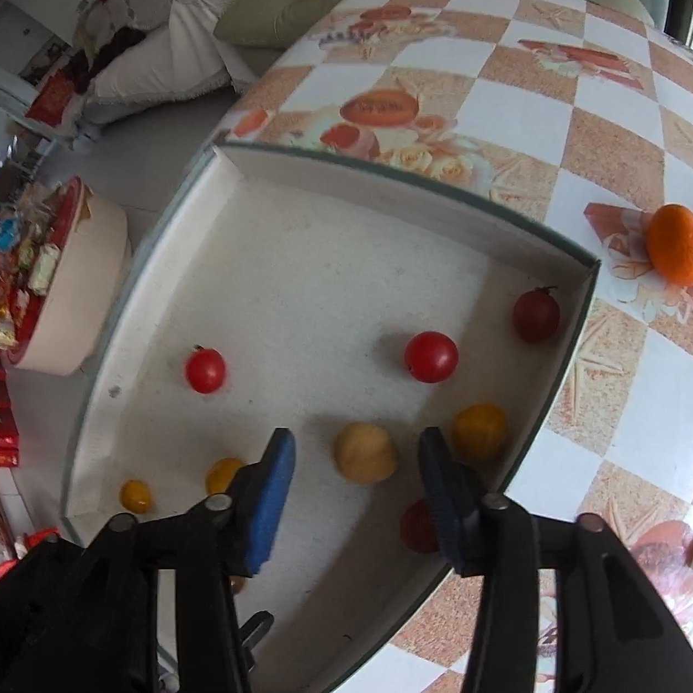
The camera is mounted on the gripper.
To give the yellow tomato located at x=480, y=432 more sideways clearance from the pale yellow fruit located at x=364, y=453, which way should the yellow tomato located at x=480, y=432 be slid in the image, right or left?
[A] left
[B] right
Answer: [B]
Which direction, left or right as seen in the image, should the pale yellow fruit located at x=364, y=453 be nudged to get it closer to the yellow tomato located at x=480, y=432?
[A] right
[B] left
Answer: [A]
